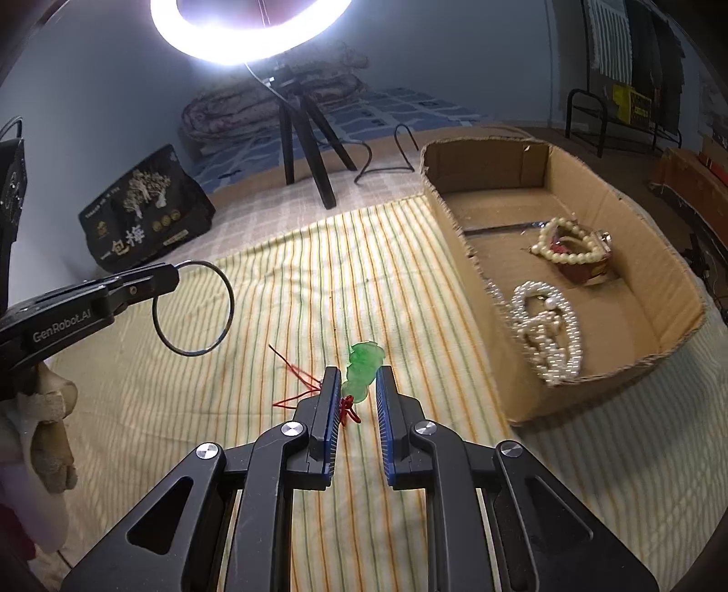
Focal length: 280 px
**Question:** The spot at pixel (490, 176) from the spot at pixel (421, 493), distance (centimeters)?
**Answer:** approximately 30.7 centimeters

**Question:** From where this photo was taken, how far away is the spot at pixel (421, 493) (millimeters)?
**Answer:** approximately 121 millimeters

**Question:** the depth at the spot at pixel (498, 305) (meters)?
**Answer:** approximately 0.114 meters

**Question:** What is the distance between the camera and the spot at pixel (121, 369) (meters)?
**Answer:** approximately 0.221 meters

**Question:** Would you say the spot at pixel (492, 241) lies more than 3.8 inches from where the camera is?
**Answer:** yep

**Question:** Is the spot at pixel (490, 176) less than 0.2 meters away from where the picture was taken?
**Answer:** nope

